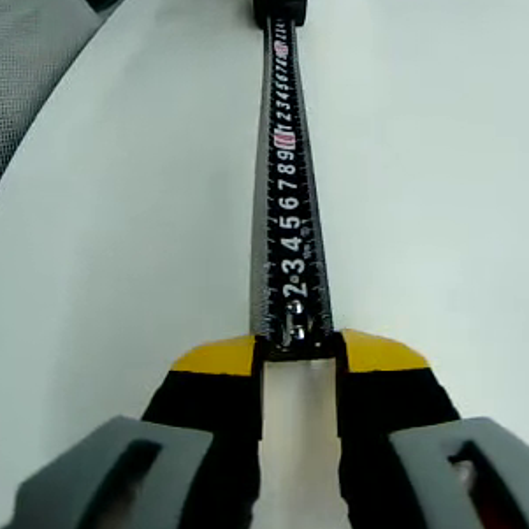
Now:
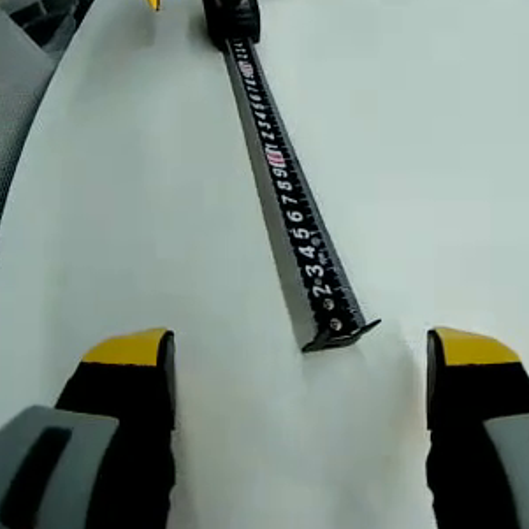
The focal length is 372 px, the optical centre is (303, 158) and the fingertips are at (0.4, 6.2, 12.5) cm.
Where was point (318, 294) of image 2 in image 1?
[289, 293]
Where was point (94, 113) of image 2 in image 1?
[125, 76]
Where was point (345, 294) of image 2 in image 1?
[320, 295]
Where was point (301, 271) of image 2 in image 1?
[272, 266]
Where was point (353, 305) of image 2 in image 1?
[326, 309]
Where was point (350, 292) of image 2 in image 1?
[326, 294]
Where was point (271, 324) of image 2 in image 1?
[230, 314]
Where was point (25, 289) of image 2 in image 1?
[14, 232]
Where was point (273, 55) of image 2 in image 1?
[318, 42]
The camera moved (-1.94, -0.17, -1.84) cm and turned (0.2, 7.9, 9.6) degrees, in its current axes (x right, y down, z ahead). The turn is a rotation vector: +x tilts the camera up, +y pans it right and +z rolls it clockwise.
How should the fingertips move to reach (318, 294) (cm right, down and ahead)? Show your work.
In image 1: (289, 293)
Lens distortion: small
Without the rotation = (289, 293) rotated by (-0.2, -7.9, -9.6) degrees = (261, 301)
Shift in x = 261 − 318 = -57 px
Pixels from centre = 261 − 303 = -42 px
Depth = (focal length × move right − pixels from centre × move ahead) / shift = (372 × (-1.94) − (-42) × (-1.84)) / (-57) = (-721.68 − 77.28) / (-57) = -798.96 / (-57) = 14.0 cm
Right of the camera ≈ 0.6 cm
Down from the camera ≈ 5.4 cm
From the fingertips = (right, down, depth) − fingertips = (0.6, 5.4, 14.0) − (0.4, 6.2, 12.5) = (0.2, -0.8, 1.5) cm
Between the fingers? maybe
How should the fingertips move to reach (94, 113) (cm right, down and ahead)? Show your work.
In image 1: (125, 76)
Lens distortion: too large to triangulate
Depth ≈ 26.5 cm
Right of the camera ≈ -16.9 cm
Down from the camera ≈ -3.7 cm
From the fingertips = (right, down, depth) − fingertips = (-16.9, -3.7, 26.5) − (0.4, 6.2, 12.5) = (-17.3, -9.9, 14.0) cm
Between the fingers? no
